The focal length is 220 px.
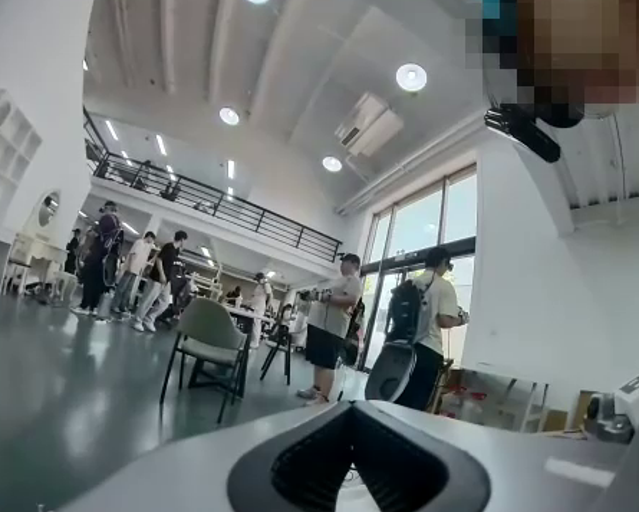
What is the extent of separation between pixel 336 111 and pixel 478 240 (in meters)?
4.761

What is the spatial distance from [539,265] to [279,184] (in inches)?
265.78

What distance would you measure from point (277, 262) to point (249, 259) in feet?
3.372

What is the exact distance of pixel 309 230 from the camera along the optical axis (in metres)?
7.057

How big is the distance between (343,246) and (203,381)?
5960 millimetres

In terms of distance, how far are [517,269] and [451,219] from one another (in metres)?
1.995

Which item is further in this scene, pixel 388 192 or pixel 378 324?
pixel 388 192

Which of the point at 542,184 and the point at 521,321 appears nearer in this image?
the point at 542,184

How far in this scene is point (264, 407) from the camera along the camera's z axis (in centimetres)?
158.1

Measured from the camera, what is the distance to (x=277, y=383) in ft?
7.651

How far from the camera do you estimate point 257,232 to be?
244.85 inches

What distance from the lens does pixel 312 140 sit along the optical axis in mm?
6438

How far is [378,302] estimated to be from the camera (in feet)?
16.108

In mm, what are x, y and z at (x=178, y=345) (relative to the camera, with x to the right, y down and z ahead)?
(-1012, 585, 1340)

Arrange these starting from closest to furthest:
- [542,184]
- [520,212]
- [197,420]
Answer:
[197,420]
[542,184]
[520,212]

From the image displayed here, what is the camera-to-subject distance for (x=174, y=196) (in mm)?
5609

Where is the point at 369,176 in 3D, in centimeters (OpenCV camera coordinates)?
(141.8, -238.2, 624.8)

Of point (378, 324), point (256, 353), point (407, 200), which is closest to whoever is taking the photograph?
point (256, 353)

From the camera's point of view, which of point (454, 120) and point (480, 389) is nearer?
point (480, 389)

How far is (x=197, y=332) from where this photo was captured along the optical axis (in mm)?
1250

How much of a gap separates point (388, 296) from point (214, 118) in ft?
23.362

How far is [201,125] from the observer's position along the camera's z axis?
19.559 feet

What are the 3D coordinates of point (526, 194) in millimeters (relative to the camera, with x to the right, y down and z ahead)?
(2781, -996, 2224)
